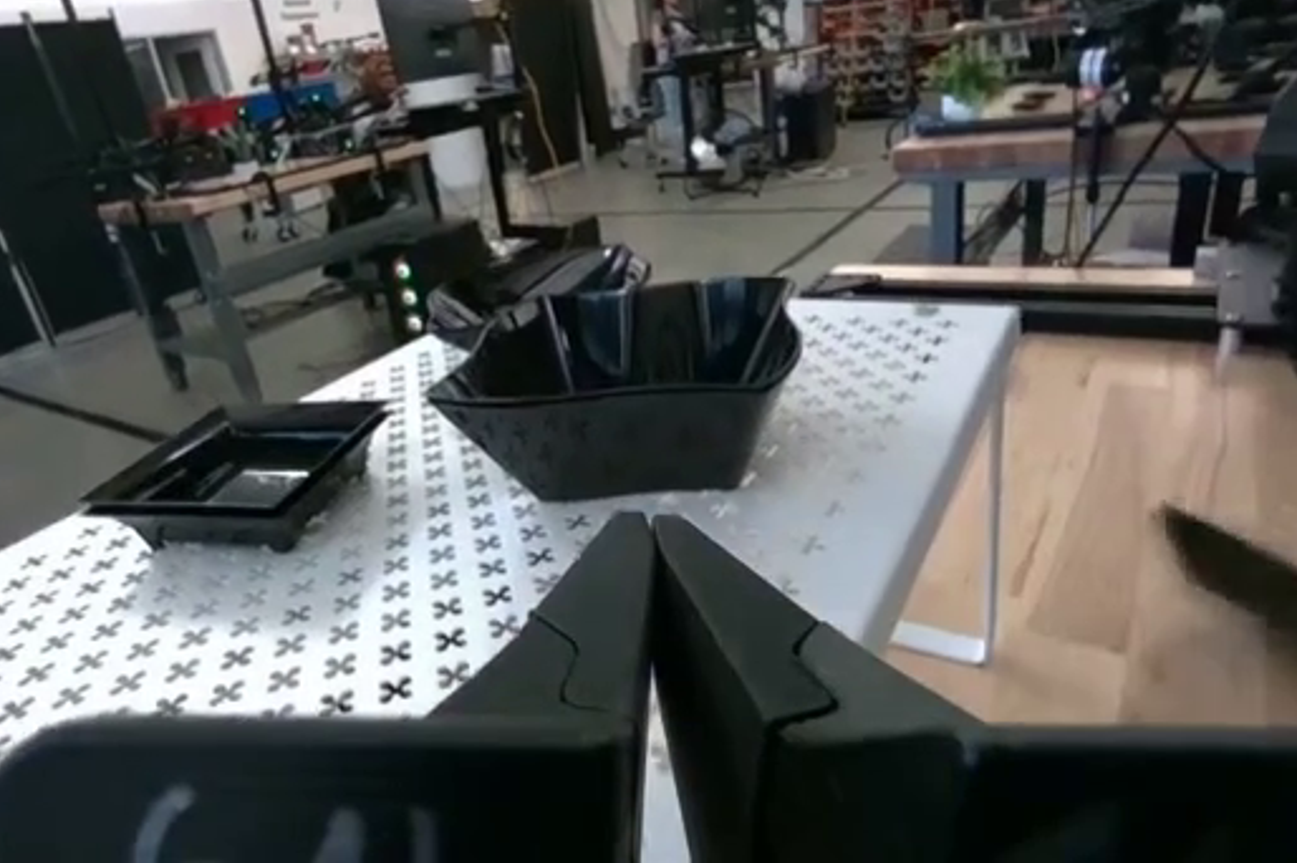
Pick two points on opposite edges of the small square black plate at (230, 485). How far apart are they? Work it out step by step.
True size ≈ 6.7 cm
Edges: (117, 475), (357, 475)
Apparent size = 357 − 117 = 240 px
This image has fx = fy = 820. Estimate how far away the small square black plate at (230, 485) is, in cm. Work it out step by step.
Distance from the camera = focal length × true size / apparent size = 820 × 6.7 / 240 = 22.9 cm
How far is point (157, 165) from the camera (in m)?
3.160
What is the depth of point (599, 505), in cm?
21.9
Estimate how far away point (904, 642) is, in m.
0.360
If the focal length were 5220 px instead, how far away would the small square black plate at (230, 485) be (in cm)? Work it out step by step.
Distance from the camera = focal length × true size / apparent size = 5220 × 6.7 / 240 = 145.7 cm
